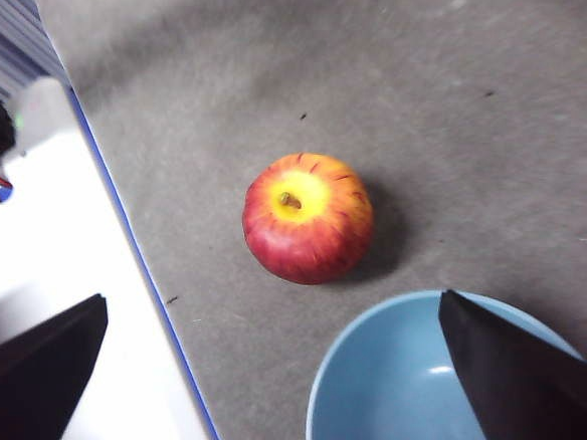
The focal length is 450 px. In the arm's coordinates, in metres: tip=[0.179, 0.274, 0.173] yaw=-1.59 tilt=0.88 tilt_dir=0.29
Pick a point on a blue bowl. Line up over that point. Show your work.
Blue bowl: pixel (386, 380)
Going straight down, the gripper lands at: (353, 354)
Offset right in the picture ~ 0.010 m
Offset up in the picture ~ -0.010 m
Picture right, in the arm's axes = (cos(yaw), sin(yaw)) = (cos(-1.59), sin(-1.59)) = (-0.019, -1.000)
Picture up, in the arm's axes = (-sin(yaw), cos(yaw)) = (1.000, -0.019)
Move = offset right * picture right + offset up * picture up = 0.010 * (-0.019, -1.000) + (-0.010) * (1.000, -0.019) = (-0.010, -0.010) m
Goal = tip + move = (0.179, 0.274) + (-0.010, -0.010) = (0.169, 0.264) m
Distance to move = sqrt((-0.010)**2 + (-0.010)**2) = 0.014 m
Already lined up (within 0.02 m)? 0.014 < 0.02, so yes
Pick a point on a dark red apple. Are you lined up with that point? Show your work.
Dark red apple: pixel (308, 217)
Going straight down, the gripper lands at: (353, 354)
Offset right in the picture ~ -0.015 m
Offset up in the picture ~ 0.066 m
Picture right, in the arm's axes = (cos(yaw), sin(yaw)) = (cos(-1.59), sin(-1.59)) = (-0.019, -1.000)
Picture up, in the arm's axes = (-sin(yaw), cos(yaw)) = (1.000, -0.019)
Move = offset right * picture right + offset up * picture up = -0.015 * (-0.019, -1.000) + 0.066 * (1.000, -0.019) = (0.066, 0.014) m
Goal = tip + move = (0.179, 0.274) + (0.066, 0.014) = (0.245, 0.288) m
Distance to move = sqrt(0.066**2 + 0.014**2) = 0.067 m
Lined up (within 0.02 m)? 0.067 >= 0.02, so no
